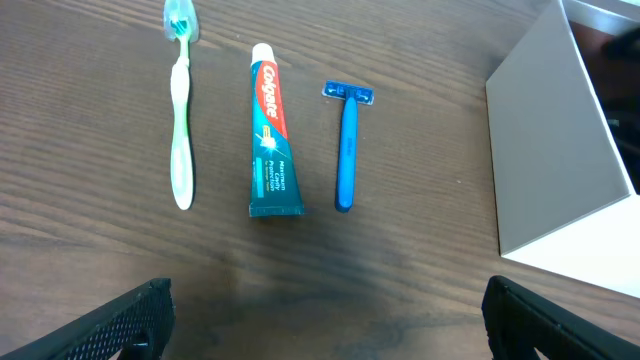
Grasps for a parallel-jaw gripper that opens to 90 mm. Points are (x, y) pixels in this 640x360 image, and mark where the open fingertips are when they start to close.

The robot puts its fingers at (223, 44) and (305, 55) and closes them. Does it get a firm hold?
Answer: No

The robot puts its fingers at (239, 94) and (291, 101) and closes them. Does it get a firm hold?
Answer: Yes

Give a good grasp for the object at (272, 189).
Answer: [[236, 123], [298, 126]]

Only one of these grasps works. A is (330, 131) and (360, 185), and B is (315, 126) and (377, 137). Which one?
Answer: B

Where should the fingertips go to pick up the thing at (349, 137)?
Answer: [[323, 150], [367, 158]]

